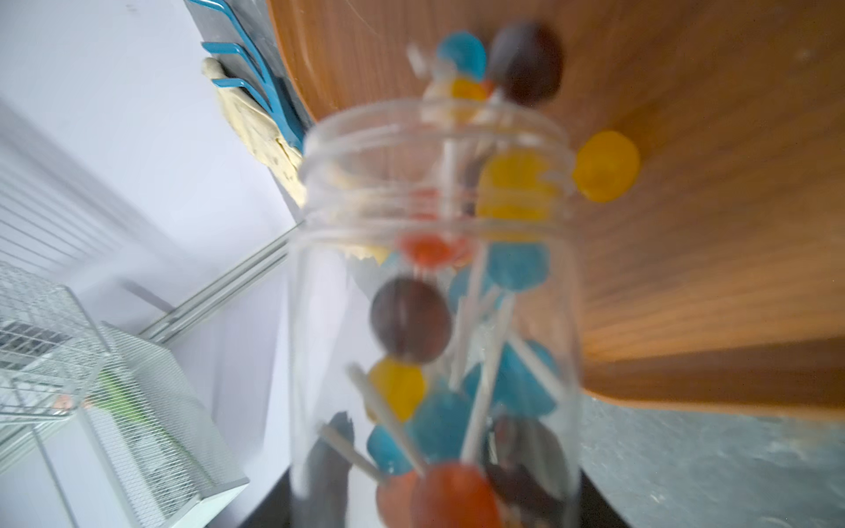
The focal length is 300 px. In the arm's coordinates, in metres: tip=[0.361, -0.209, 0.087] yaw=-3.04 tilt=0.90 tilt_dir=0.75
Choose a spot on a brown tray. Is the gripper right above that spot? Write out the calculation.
Brown tray: pixel (709, 228)
Going straight down, the gripper lands at: (550, 280)
Gap right in the image ≈ 0.025 m
Gap up in the image ≈ 0.054 m
Image right, in the arm's axes = (cos(yaw), sin(yaw)) = (cos(-3.04), sin(-3.04)) = (-0.995, -0.101)
Image up, in the arm's axes = (-sin(yaw), cos(yaw)) = (0.101, -0.995)
Move = gap right × image right + gap up × image up = 0.025 × (-0.995, -0.101) + 0.054 × (0.101, -0.995) = (-0.019, -0.056) m
New position = tip + move = (0.361, -0.209) + (-0.019, -0.056) = (0.342, -0.265) m
Length of the move = √((-0.019)² + (-0.056)²) = 0.059 m
Lined up (within 0.02 m)? 0.059 ≥ 0.02, so no
